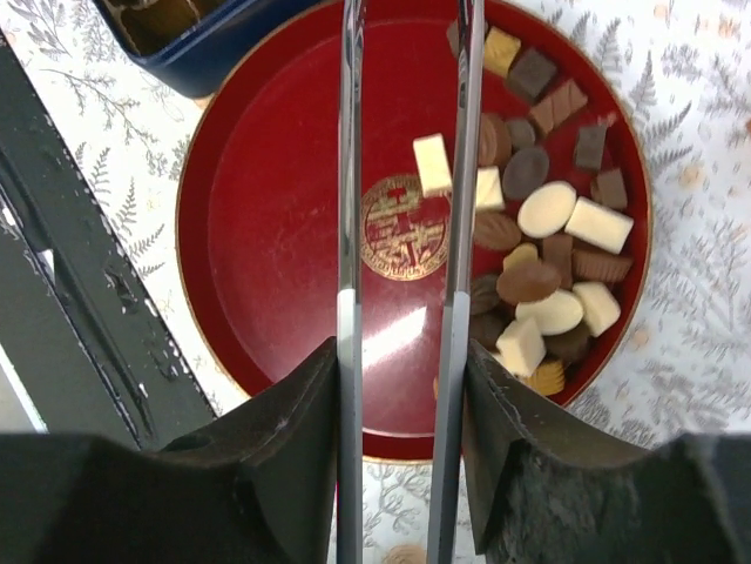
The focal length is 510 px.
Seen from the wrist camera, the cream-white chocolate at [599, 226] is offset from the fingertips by 120 mm to the right.
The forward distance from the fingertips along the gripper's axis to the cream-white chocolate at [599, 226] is 146 mm.
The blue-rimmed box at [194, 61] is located 266 mm from the end effector's fingertips.
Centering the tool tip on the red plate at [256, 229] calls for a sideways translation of 103 mm to the left.
